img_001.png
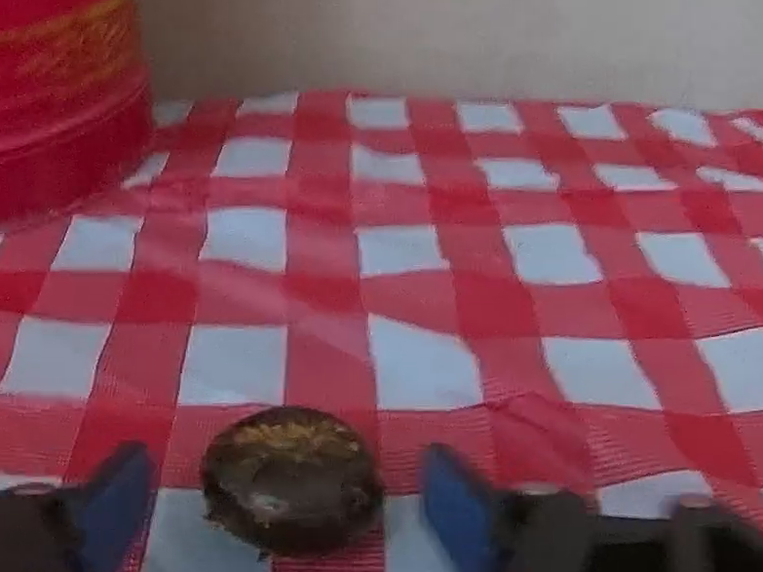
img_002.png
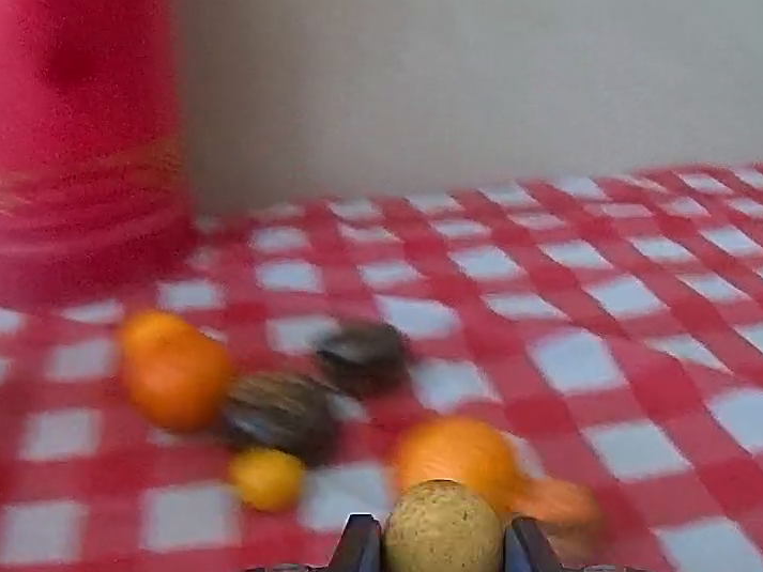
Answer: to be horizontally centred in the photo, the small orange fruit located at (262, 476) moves right.
